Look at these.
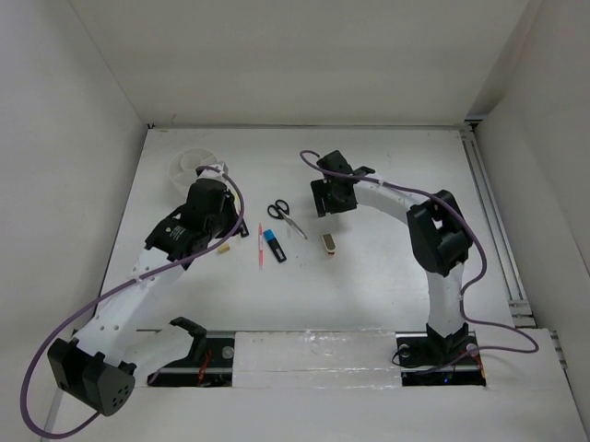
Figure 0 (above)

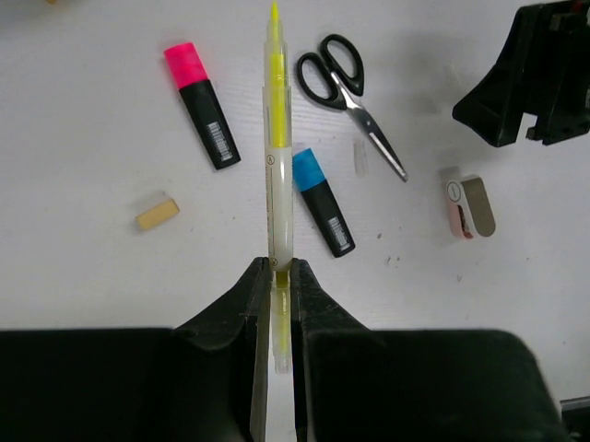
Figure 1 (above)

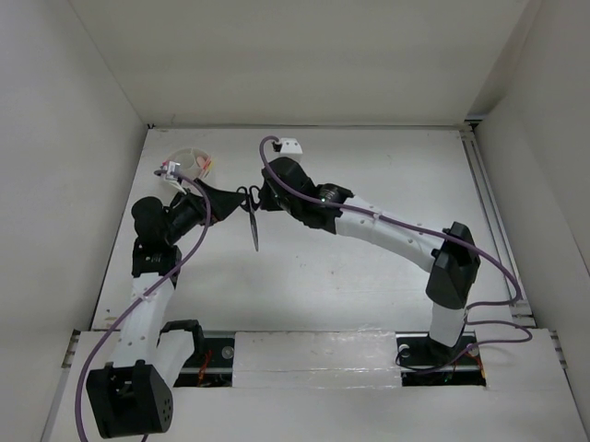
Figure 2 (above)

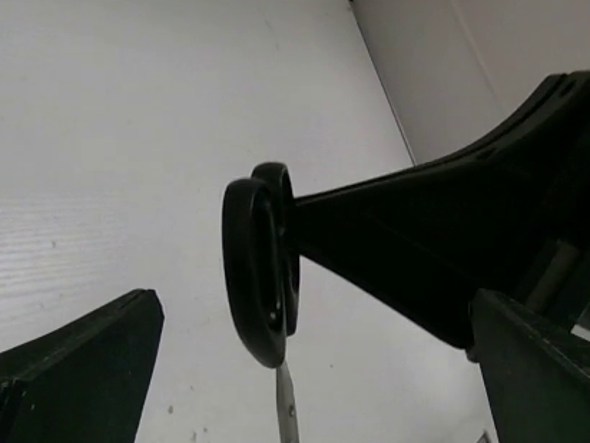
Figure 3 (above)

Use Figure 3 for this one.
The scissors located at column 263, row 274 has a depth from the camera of 15.6 cm.
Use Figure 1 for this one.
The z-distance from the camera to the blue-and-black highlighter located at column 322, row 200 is 32.9 cm.
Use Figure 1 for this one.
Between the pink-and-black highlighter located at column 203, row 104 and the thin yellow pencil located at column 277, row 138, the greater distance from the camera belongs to the pink-and-black highlighter.
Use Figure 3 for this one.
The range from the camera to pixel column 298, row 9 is 76.8 cm.
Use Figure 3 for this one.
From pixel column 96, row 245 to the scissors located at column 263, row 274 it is 27.3 cm.
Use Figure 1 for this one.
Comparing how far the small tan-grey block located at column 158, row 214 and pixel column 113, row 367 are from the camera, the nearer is pixel column 113, row 367.
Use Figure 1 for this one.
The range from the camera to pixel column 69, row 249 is 29.3 cm.
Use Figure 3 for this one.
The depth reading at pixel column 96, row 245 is 39.7 cm.
